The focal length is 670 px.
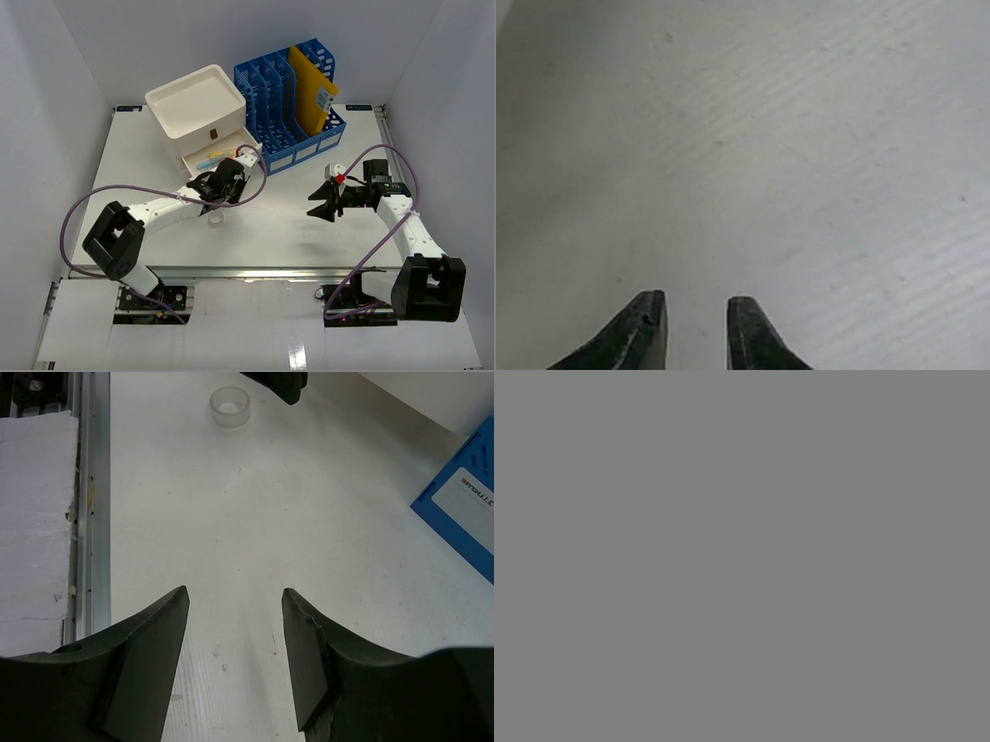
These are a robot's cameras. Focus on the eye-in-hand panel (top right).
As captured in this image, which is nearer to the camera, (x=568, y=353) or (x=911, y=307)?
(x=568, y=353)

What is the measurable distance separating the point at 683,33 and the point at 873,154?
74 mm

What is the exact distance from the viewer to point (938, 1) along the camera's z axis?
0.222m

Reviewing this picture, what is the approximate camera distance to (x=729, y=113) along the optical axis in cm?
22.4

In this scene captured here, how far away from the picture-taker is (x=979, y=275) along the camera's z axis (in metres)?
0.222

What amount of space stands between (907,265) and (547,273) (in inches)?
4.76

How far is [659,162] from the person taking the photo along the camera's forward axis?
22.5cm

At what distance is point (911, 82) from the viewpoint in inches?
8.74

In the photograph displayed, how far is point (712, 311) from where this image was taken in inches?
8.85

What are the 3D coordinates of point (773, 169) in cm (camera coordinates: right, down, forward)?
(1.0, -0.5, 22.4)

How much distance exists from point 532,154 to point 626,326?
4.24 inches

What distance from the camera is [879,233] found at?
8.77 inches

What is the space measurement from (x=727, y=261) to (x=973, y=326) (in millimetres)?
85

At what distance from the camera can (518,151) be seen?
226mm

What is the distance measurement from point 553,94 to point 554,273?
0.061 metres

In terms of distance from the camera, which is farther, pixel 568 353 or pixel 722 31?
pixel 722 31

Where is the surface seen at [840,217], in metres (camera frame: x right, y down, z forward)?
(0.032, 0.011, 0.223)

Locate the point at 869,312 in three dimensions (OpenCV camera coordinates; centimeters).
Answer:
(4.2, 4.3, 22.3)

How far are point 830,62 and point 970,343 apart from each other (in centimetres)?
10.4

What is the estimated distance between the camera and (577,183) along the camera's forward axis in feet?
0.740

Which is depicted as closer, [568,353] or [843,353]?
[568,353]
